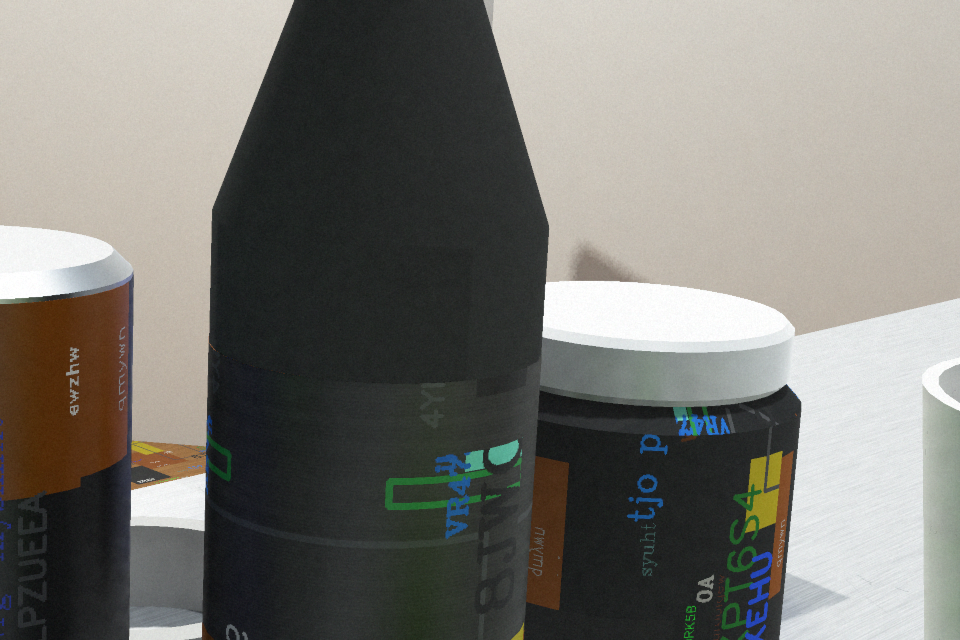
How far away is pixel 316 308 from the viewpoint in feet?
0.901

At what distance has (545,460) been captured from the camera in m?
0.378

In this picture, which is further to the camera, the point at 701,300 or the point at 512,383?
the point at 701,300

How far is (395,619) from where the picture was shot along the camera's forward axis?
28.5cm

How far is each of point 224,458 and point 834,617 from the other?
26.4 centimetres

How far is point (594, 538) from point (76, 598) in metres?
0.114

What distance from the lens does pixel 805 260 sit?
10.631 feet

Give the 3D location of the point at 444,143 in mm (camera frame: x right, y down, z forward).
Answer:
(-6, -29, 276)

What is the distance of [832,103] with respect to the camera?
3.177 m

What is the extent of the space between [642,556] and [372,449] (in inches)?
4.55

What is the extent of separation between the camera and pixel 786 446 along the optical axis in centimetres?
39.0

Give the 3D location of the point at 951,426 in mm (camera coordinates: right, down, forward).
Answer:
(84, 19, 299)

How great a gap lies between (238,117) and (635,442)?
2988 mm

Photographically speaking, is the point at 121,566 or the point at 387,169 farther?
the point at 121,566

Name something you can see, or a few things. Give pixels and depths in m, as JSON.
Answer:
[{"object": "jar", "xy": [661, 465], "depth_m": 0.371}]

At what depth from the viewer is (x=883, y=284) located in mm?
3236

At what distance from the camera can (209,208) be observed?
10.911 ft
